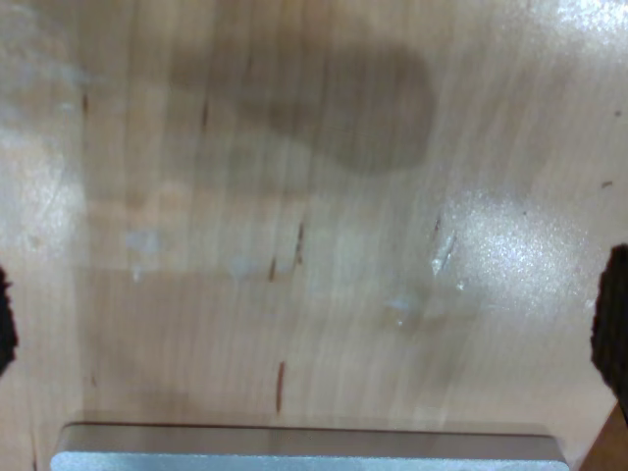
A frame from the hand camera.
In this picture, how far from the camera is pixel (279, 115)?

approximately 0.117m

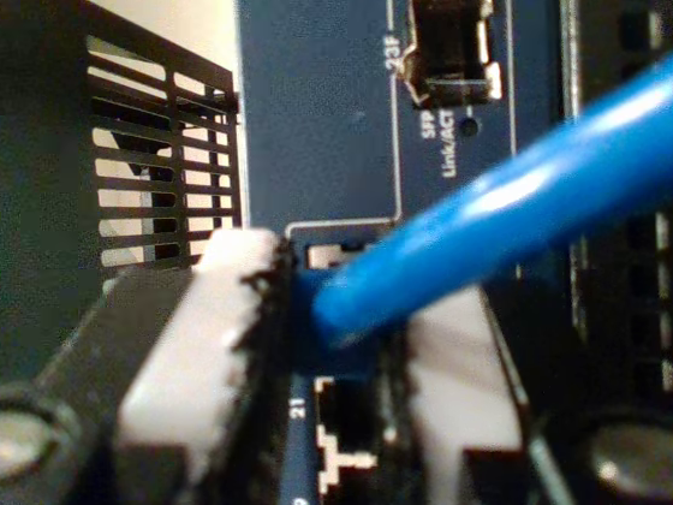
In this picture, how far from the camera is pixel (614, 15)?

approximately 0.083m

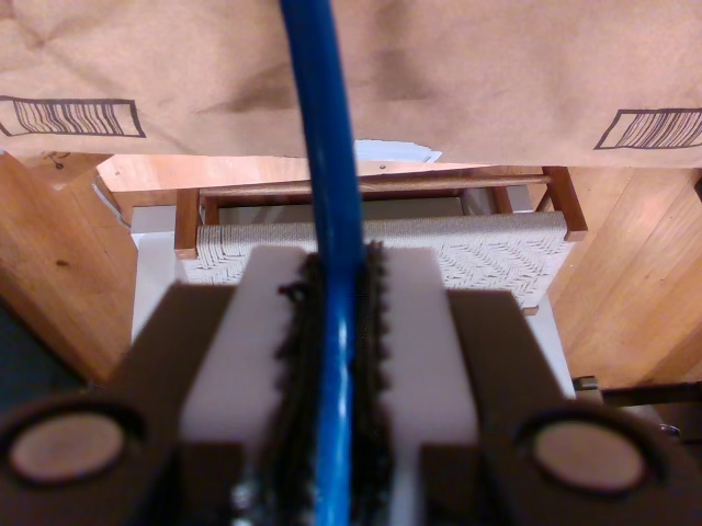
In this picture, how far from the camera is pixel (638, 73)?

approximately 0.388m

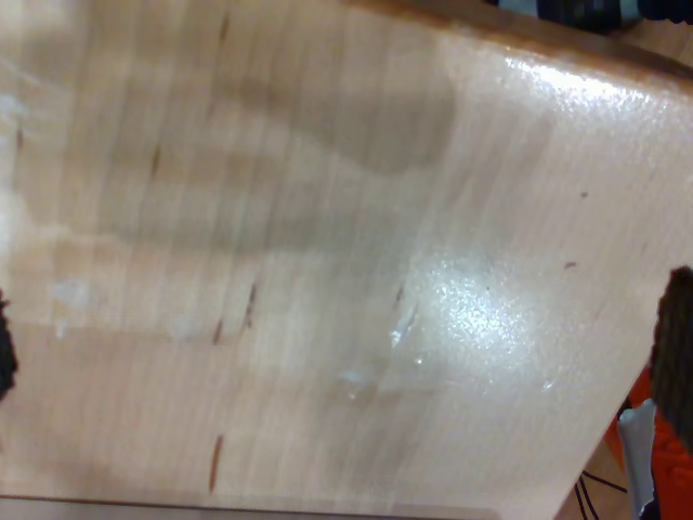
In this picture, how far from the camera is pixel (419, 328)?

approximately 0.145m

